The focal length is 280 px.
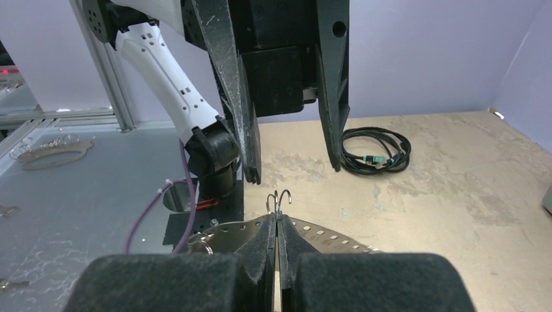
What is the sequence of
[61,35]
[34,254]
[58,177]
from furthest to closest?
[61,35], [58,177], [34,254]

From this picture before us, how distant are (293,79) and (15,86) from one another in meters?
1.36

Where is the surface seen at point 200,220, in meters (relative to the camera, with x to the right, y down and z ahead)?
(-0.139, 0.105, 0.488)

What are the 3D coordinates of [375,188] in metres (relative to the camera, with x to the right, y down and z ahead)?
(0.188, 0.059, 0.560)

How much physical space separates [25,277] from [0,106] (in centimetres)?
84.3

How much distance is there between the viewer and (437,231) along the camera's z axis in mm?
476

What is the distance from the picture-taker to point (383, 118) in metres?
0.78

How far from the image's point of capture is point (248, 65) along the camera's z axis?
7.44 inches

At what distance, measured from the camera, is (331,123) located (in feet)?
0.50

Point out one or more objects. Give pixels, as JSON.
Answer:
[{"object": "keyring", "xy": [277, 209]}]

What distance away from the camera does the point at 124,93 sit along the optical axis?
694 millimetres

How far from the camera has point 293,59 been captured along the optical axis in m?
0.19

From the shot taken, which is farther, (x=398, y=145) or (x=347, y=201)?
(x=398, y=145)

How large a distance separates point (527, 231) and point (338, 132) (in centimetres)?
52.2

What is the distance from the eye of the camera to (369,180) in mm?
582

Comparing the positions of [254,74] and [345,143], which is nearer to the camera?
[254,74]

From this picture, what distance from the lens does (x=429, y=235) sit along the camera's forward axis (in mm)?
471

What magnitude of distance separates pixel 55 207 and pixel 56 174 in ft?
0.35
